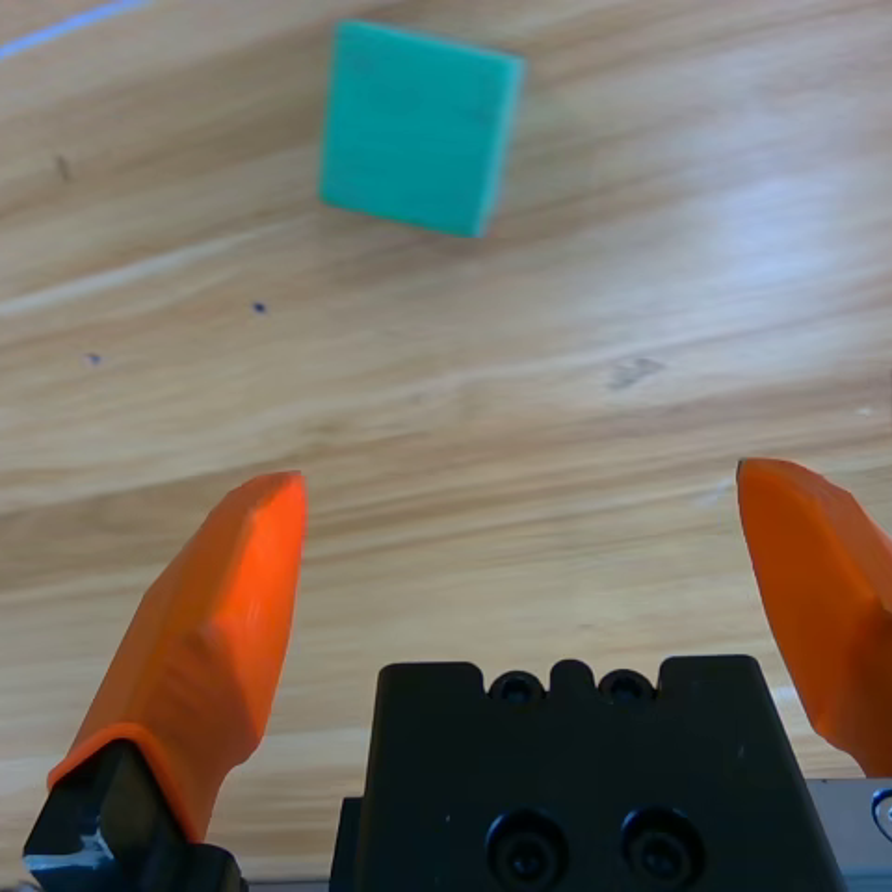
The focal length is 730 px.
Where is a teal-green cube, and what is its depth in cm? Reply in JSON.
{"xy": [424, 106], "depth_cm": 16.3}
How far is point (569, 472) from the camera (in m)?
0.252
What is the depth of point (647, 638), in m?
0.284
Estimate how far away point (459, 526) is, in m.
0.270
